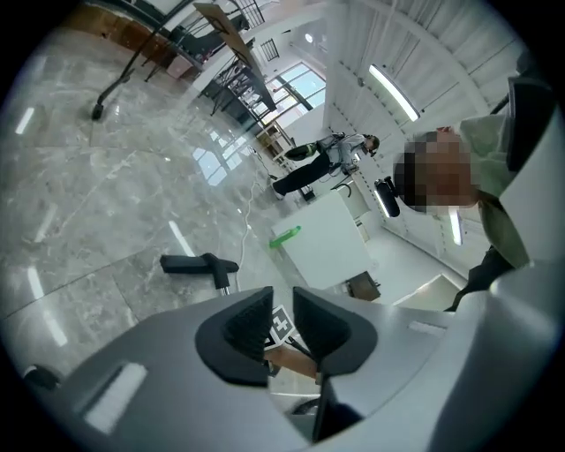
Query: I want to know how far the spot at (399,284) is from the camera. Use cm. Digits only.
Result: 259.2
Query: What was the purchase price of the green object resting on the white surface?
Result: The price of the green object cannot be determined from the photo.
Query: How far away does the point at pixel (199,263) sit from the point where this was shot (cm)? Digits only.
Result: 32.6
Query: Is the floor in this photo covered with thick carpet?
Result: No, the floor is made of shiny, polished tiles.
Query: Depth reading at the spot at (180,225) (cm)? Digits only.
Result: 37.3
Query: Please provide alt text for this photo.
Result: A tilted wide-angle view from a gripper shows a bright indoor workspace with people, furniture and ceiling lights.
